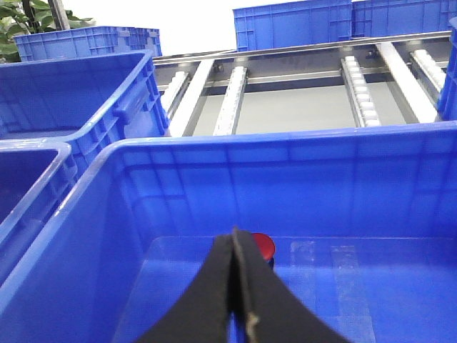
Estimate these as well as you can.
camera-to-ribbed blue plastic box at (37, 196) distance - 33.1 cm.
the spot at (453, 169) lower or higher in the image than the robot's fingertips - Higher.
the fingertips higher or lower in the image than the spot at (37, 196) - Lower.
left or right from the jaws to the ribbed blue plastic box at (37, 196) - Left.
